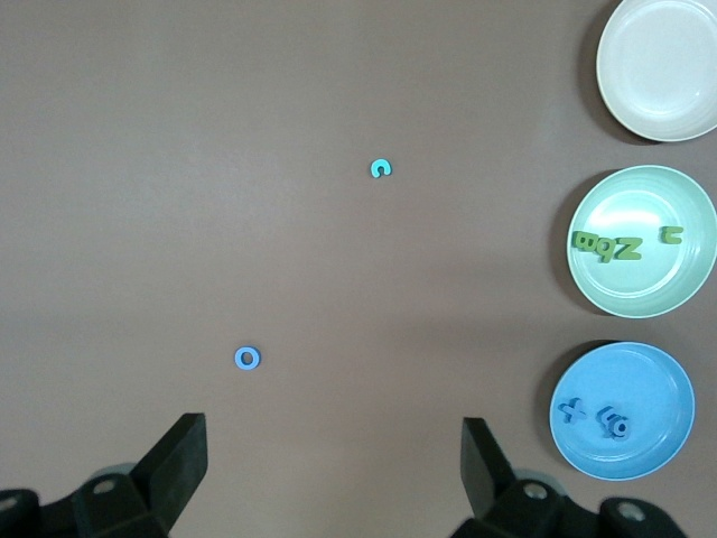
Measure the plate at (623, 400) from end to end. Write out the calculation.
Physical size: about 19.7 cm
Opposite edges: (550, 411), (694, 411)
Size in the image = 694 - 550 = 144 px
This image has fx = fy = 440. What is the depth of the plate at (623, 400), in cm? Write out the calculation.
Distance = focal length * physical size / size in the image = 440 * 19.7 / 144 = 60.2 cm
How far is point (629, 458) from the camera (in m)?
0.611
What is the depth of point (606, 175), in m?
0.573
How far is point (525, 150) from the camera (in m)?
0.568
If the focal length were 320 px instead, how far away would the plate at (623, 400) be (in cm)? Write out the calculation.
Distance = focal length * physical size / size in the image = 320 * 19.7 / 144 = 43.8 cm
